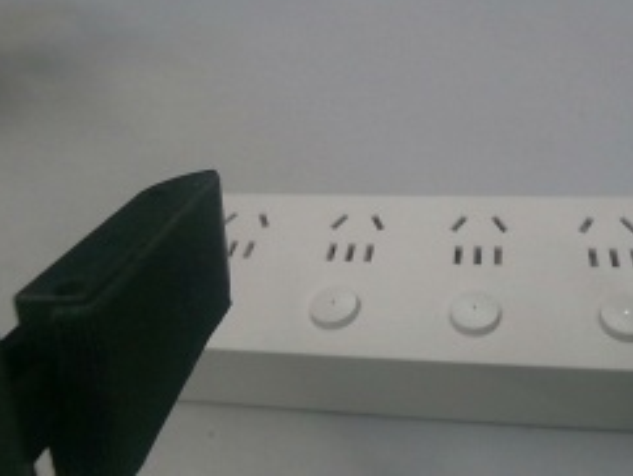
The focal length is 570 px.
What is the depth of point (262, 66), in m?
0.366
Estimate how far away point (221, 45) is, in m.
0.398
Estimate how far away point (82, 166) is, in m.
0.297
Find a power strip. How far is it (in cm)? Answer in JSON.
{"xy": [474, 309], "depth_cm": 16.4}
